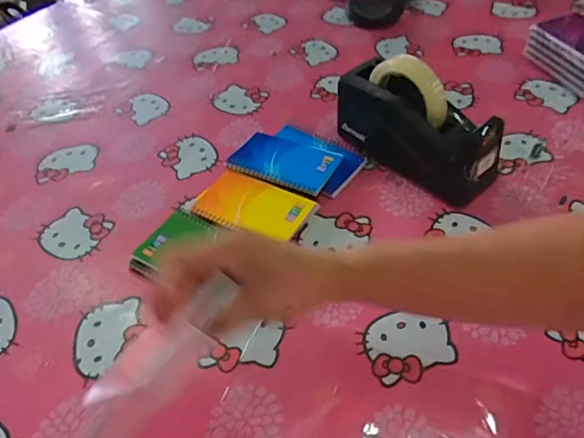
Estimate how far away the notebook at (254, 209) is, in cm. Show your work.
Edge pixels: (205, 190), (301, 225)
Physical size: about 12.3 cm
Apparent size = sqrt((301 - 205)^2 + (225 - 190)^2) = 102 px
Focal length: about 480 px
Distance = focal length * physical size / apparent size = 480 * 12.3 / 102 = 57.9 cm
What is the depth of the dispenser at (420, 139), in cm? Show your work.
Edge pixels: (343, 74), (494, 181)
Physical size: about 22.3 cm
Apparent size = sqrt((494 - 343)^2 + (181 - 74)^2) = 185 px
Distance = focal length * physical size / apparent size = 480 * 22.3 / 185 = 57.9 cm
